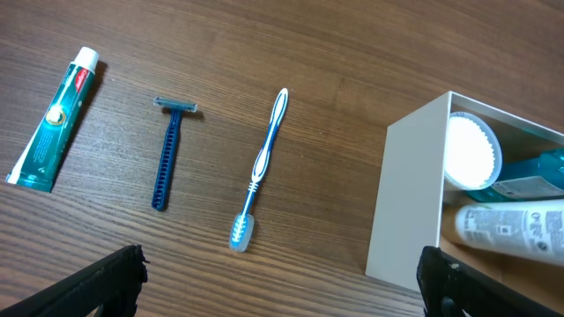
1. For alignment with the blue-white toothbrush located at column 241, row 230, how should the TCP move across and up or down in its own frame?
Left: 3.8 cm, down: 11.0 cm
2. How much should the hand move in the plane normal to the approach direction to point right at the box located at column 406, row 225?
Right: 11.7 cm, down: 10.1 cm
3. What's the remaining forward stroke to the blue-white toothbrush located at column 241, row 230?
About 14.6 cm
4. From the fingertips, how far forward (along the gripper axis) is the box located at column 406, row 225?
About 14.2 cm
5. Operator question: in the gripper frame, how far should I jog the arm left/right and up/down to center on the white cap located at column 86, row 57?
Left: 19.3 cm, up: 3.9 cm
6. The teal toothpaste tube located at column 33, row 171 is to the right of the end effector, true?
Nope
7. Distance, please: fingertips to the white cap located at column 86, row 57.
About 29.9 cm
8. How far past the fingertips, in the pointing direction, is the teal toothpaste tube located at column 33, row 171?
About 15.5 cm
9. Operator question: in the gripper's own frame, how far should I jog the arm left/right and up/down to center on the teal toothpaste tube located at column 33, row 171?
Left: 22.6 cm, down: 5.1 cm
